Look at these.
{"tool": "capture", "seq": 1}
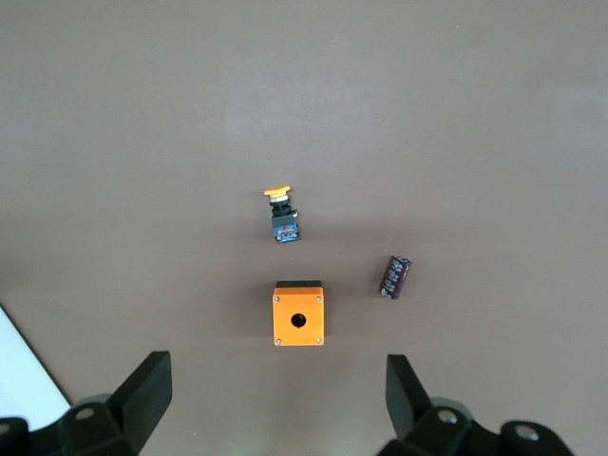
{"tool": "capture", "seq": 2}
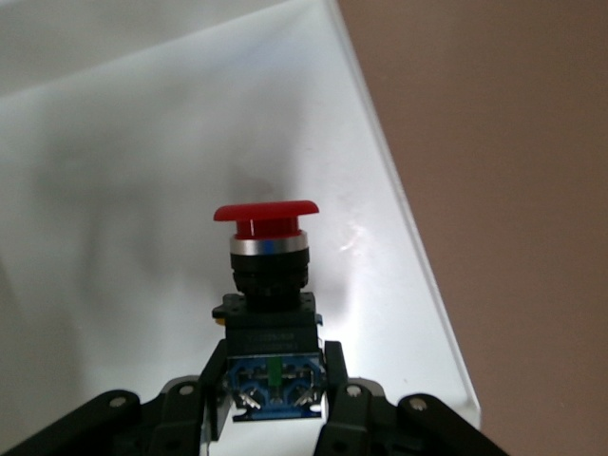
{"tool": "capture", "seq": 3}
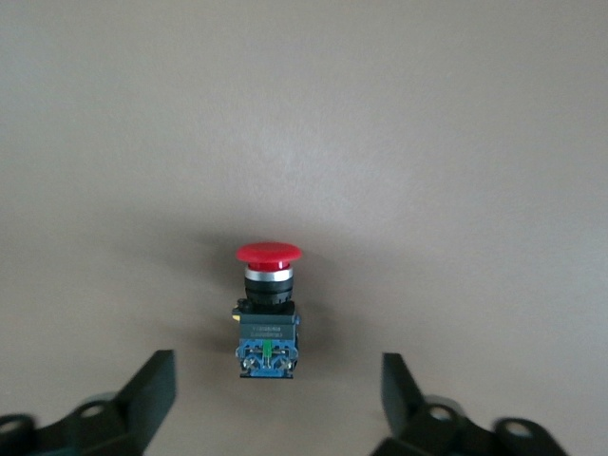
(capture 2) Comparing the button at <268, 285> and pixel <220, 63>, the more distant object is pixel <220, 63>.
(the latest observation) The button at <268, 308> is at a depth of 0.218 metres.
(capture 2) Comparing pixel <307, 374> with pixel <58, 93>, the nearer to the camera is pixel <307, 374>.
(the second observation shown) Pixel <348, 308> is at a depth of 0.211 metres.
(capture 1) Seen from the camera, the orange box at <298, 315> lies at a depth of 0.535 metres.
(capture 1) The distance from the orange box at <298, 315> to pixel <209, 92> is 0.346 metres.
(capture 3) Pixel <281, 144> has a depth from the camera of 0.232 metres.
